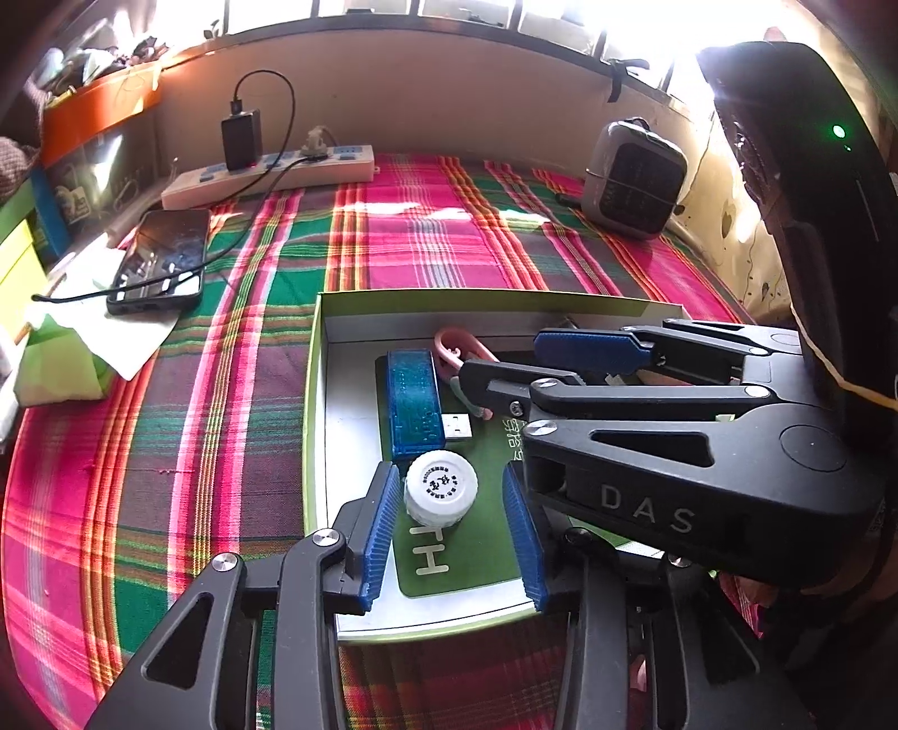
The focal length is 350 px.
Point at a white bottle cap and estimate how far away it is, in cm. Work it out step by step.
Location: (441, 480)
Edge pixels: (441, 450), (441, 527)
Size in pixels = 527 - 450 = 77 px
Physical size: about 3.0 cm
Depth = focal length * physical size / size in pixels = 350 * 3.0 / 77 = 13.6 cm
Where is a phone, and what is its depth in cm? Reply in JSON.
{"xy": [169, 242], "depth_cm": 19.8}
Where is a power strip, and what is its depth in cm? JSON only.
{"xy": [204, 186], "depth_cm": 25.9}
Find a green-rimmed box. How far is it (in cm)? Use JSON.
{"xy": [357, 328], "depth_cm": 17.5}
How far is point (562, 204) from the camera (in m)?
0.370
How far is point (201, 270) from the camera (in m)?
0.194
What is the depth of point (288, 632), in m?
0.046
